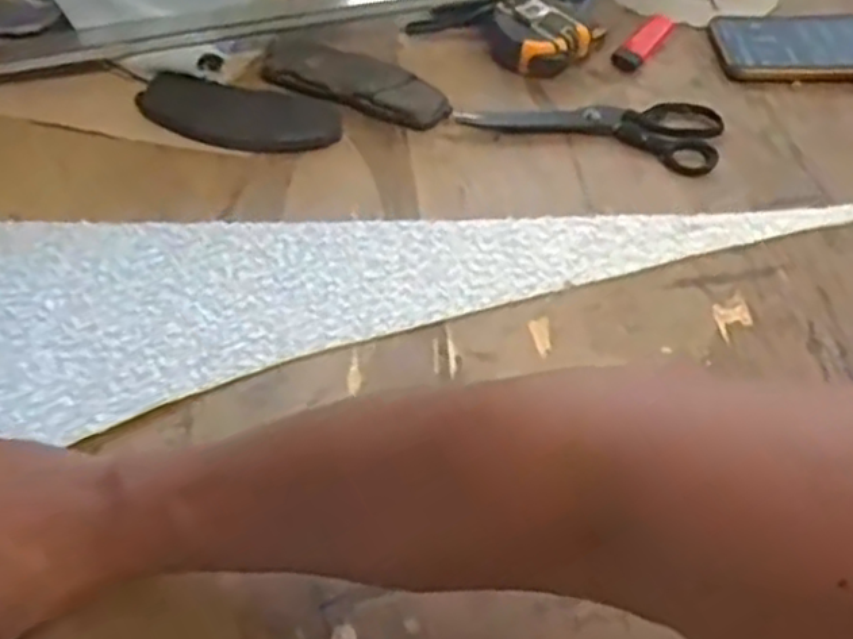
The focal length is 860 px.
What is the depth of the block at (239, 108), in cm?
62.1
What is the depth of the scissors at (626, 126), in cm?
65.4
